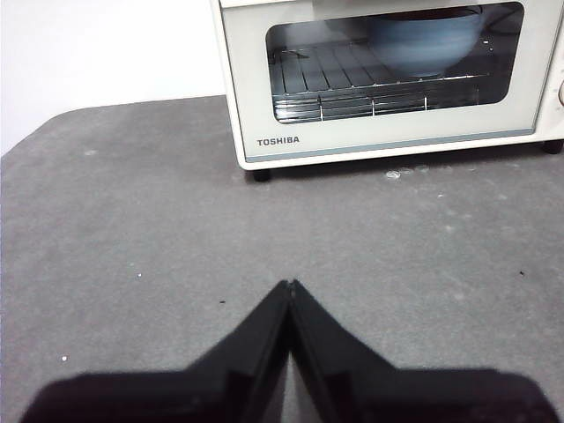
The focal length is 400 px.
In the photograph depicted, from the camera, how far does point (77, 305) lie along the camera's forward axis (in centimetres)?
29.8

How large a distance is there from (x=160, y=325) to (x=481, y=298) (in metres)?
0.22

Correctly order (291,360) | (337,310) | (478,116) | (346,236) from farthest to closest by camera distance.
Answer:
(478,116), (346,236), (337,310), (291,360)

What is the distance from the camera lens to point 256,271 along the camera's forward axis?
0.31m

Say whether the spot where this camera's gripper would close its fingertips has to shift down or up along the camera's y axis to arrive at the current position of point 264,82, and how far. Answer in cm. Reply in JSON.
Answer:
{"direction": "up", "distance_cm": 14.9}

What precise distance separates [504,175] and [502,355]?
0.741 ft

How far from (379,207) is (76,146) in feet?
1.46

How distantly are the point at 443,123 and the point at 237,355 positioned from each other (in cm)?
37.2

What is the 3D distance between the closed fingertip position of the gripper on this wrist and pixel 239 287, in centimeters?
17.3

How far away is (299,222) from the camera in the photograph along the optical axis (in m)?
0.36

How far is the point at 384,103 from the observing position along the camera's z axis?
38.9cm

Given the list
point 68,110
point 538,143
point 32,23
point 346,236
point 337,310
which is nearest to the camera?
point 337,310

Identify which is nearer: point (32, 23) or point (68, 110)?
point (32, 23)

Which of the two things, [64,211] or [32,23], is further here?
[32,23]

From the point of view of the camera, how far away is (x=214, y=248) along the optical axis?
1.120 feet

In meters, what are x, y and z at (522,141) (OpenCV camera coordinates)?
(0.232, -0.070, 0.401)

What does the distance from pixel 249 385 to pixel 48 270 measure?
1.077ft

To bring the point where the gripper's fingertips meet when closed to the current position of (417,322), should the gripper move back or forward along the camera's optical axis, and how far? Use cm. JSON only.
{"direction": "forward", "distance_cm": 12.6}

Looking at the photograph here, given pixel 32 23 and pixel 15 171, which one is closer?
pixel 15 171

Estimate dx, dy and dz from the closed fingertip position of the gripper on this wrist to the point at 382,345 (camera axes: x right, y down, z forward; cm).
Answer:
(5.8, 5.5, 11.3)

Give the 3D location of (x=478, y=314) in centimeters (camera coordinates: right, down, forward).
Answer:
(12.3, 6.6, 26.1)

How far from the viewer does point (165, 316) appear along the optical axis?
281 millimetres

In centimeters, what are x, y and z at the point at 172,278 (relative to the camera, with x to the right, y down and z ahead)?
(-9.1, 5.2, 31.4)

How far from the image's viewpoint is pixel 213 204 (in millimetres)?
403

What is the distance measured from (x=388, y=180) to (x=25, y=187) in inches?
16.48

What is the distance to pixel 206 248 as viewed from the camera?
0.34 m

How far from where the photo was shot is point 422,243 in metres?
0.33
